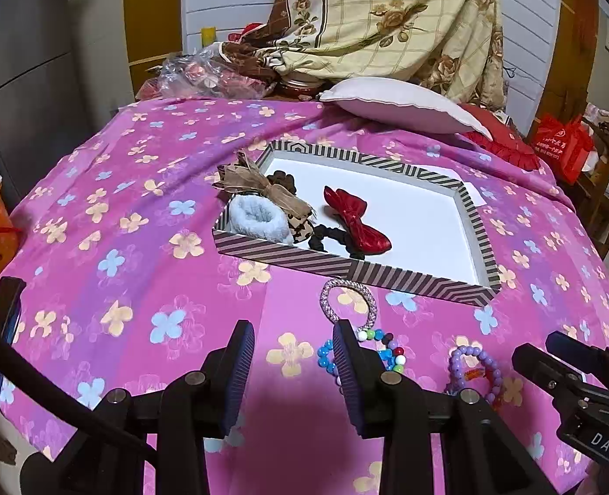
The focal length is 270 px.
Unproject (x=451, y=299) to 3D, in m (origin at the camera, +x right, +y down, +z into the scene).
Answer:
(0.169, 0.057, 0.270)

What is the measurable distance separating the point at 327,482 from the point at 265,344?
0.14 m

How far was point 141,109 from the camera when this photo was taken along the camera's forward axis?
600mm

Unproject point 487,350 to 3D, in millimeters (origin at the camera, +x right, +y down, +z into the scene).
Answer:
(205, 111, 232)

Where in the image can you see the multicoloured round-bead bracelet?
(386, 352)

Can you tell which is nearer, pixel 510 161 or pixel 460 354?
pixel 460 354

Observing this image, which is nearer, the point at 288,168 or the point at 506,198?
the point at 288,168

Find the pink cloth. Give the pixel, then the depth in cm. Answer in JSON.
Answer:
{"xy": [277, 420], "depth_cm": 18.3}

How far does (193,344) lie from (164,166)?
1.137 feet

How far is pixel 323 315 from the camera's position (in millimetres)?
255

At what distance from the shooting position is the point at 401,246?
1.069ft

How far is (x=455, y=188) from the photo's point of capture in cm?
40.6

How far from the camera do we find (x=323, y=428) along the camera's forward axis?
18.1 centimetres

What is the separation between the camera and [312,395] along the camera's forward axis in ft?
0.66

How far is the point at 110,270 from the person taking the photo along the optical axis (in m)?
0.26

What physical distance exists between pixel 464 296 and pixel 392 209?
165 mm

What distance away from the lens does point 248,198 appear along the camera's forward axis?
11.89 inches

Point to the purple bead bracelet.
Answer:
(476,369)

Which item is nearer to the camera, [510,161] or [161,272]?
[161,272]

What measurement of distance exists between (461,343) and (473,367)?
1.22 inches
